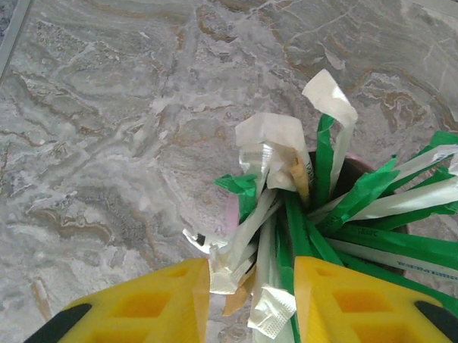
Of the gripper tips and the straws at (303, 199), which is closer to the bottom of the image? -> The gripper tips are closer to the bottom edge than the straws at (303, 199).
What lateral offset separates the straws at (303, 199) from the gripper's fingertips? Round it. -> Estimate: 3 cm to the right.
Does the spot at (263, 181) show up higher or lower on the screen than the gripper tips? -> The spot at (263, 181) is higher in the picture.
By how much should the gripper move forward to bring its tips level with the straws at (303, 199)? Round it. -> Close to 8 cm.
